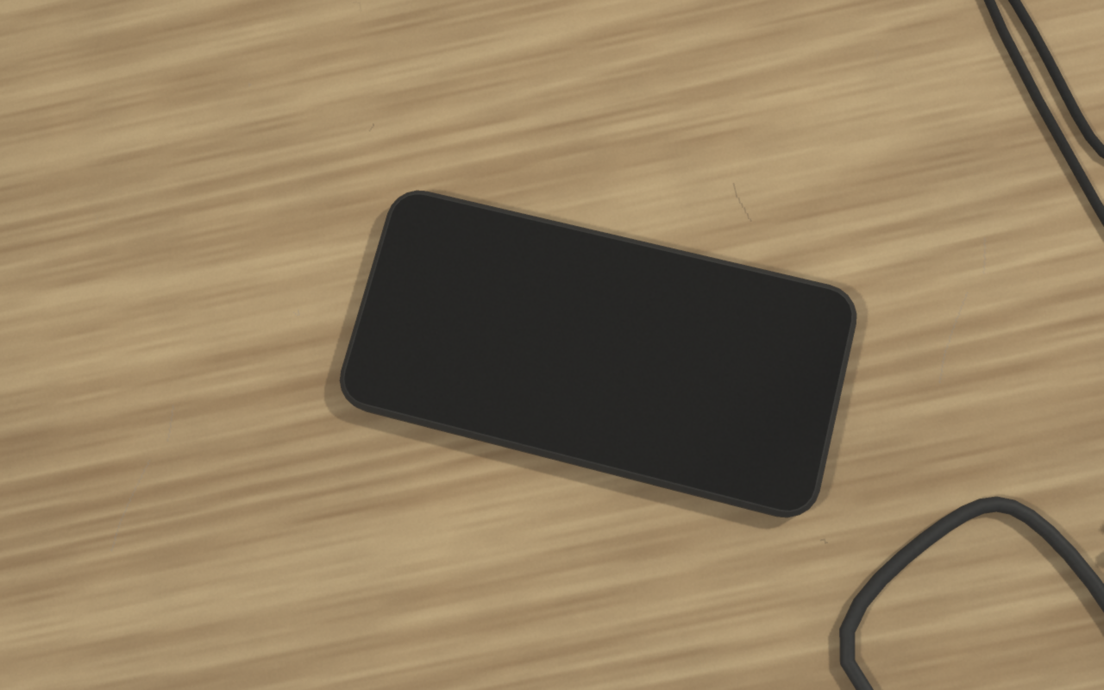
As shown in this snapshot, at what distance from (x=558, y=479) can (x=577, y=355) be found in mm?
40

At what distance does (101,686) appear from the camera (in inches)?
14.25

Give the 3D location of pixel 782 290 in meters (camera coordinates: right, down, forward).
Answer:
(0.074, -0.017, 0.364)

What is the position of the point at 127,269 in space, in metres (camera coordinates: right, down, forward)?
(-0.145, -0.026, 0.388)

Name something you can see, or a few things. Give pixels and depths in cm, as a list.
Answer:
- phone [602,352]: 36.4 cm

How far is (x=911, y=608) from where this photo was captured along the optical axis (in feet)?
1.15

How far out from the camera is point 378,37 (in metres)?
0.40

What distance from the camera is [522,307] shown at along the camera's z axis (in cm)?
36.8

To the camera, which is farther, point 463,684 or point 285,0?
point 285,0

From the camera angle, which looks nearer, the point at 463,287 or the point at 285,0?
the point at 463,287

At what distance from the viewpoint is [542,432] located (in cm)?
36.0

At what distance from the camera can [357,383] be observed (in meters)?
0.37

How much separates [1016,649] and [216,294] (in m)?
0.28

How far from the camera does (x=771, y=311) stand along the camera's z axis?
1.190 ft

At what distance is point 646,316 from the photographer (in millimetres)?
365

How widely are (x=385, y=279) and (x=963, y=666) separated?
21.7 cm

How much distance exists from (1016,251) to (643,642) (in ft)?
0.57
